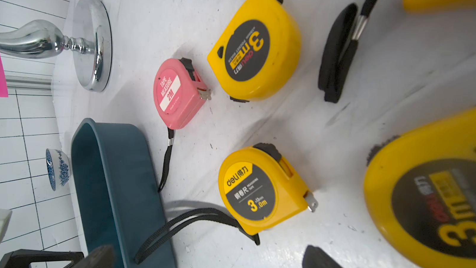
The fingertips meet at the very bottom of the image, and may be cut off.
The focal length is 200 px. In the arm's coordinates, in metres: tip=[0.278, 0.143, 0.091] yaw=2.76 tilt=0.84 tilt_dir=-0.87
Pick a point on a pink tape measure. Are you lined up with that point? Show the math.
Pink tape measure: at (181, 93)
Spot straight below the gripper: (266, 219)
Error right in the picture ~ -0.089 m
Error up in the picture ~ 0.084 m
Picture right, in the arm's axes = (cos(yaw), sin(yaw)) = (cos(2.76), sin(2.76)) = (-0.928, 0.372)
Picture up, in the arm's axes = (-sin(yaw), cos(yaw)) = (-0.372, -0.928)
Move = error right * picture right + error up * picture up = -0.089 * (-0.928, 0.372) + 0.084 * (-0.372, -0.928) = (0.051, -0.111) m
New position = tip + move = (0.278, 0.143) + (0.051, -0.111) = (0.329, 0.032) m
Distance to move = sqrt(0.051**2 + (-0.111)**2) = 0.122 m
Lined up (within 0.02 m)? 0.122 >= 0.02, so no
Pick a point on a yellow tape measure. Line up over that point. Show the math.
Yellow tape measure: at (264, 192)
Spot straight below the gripper: (266, 219)
Error right in the picture ~ 0.000 m
Error up in the picture ~ 0.017 m
Picture right, in the arm's axes = (cos(yaw), sin(yaw)) = (cos(2.76), sin(2.76)) = (-0.928, 0.372)
Picture up, in the arm's axes = (-sin(yaw), cos(yaw)) = (-0.372, -0.928)
Move = error right * picture right + error up * picture up = 0.000 * (-0.928, 0.372) + 0.017 * (-0.372, -0.928) = (-0.006, -0.016) m
New position = tip + move = (0.278, 0.143) + (-0.006, -0.016) = (0.272, 0.127) m
Distance to move = sqrt((-0.006)**2 + (-0.016)**2) = 0.017 m
Already lined up (within 0.02 m)? 0.017 < 0.02, so yes
